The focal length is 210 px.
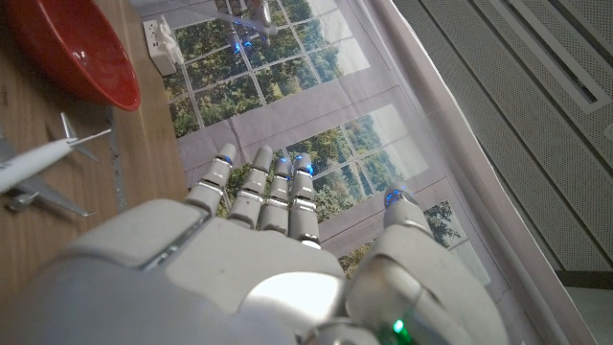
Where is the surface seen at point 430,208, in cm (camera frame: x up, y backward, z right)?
(-7.8, -63.2, 35.4)

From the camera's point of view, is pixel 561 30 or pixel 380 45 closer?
pixel 380 45

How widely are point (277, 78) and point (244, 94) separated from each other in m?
0.118

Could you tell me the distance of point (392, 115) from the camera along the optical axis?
27.65 inches

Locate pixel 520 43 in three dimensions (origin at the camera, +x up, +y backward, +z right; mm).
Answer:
(602, -1026, 1005)

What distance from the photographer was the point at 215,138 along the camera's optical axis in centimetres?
63.3

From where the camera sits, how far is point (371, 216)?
1.997 ft

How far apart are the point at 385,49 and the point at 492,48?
806mm

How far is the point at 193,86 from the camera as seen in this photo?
0.678 meters

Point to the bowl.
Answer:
[71, 48]

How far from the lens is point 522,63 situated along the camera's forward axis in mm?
1040

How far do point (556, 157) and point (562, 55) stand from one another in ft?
1.379

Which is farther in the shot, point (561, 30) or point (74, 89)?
point (561, 30)

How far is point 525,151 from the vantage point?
1122 mm

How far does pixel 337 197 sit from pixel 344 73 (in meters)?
0.403

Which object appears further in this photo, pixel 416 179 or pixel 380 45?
pixel 380 45

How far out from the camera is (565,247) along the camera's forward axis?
3.552 ft

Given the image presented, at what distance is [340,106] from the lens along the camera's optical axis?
2.280 ft
